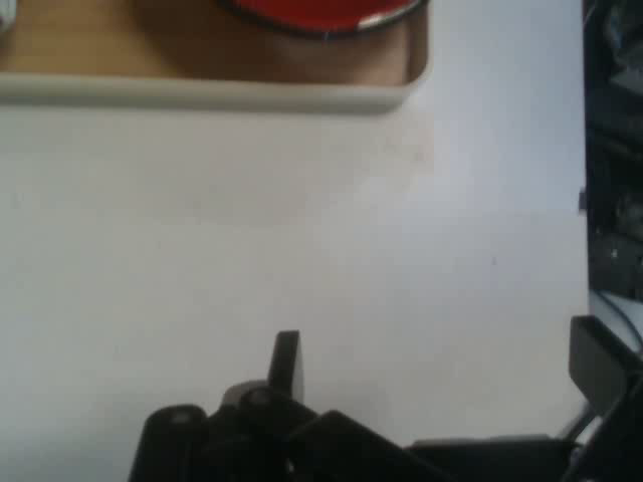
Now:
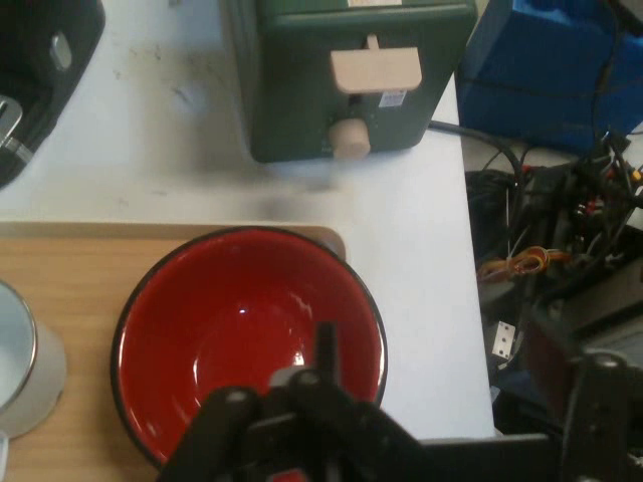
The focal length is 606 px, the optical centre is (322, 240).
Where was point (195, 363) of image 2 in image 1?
out of view
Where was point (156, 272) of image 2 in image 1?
out of view
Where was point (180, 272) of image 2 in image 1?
out of view
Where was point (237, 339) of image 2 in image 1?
out of view
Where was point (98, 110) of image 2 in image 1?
out of view
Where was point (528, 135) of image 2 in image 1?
out of view
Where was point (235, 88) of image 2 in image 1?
out of view
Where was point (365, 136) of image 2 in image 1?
out of view
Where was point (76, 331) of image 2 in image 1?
out of view
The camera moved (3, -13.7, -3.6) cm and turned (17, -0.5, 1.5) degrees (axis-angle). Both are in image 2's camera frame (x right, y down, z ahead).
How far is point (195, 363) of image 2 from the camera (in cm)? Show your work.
Match in image 1: out of view, so can't triangulate
Depth ≈ 39.2 cm
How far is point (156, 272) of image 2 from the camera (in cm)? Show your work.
Match in image 1: out of view, so can't triangulate
Depth ≈ 35.9 cm
